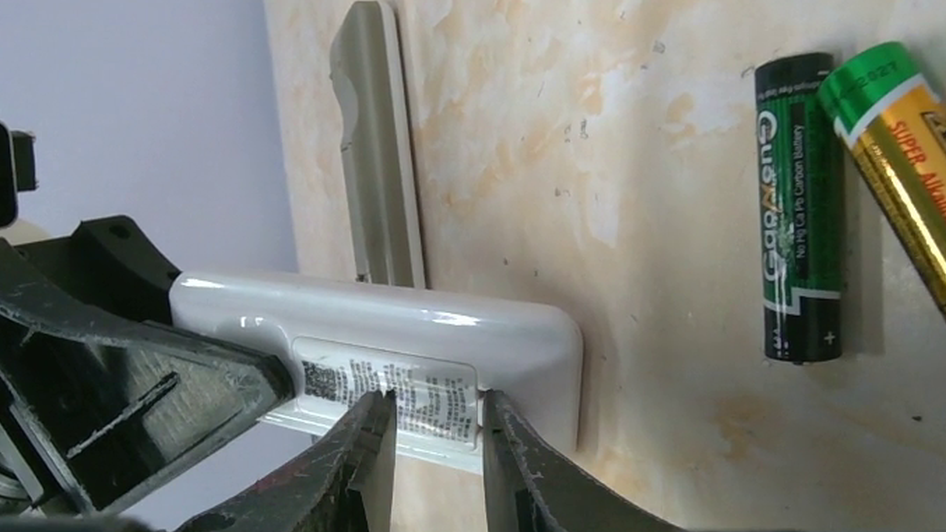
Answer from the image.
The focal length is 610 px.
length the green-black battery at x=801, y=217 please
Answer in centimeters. Around 4.2 cm, longest side.
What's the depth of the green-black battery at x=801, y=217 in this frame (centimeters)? Close to 8.3 cm.
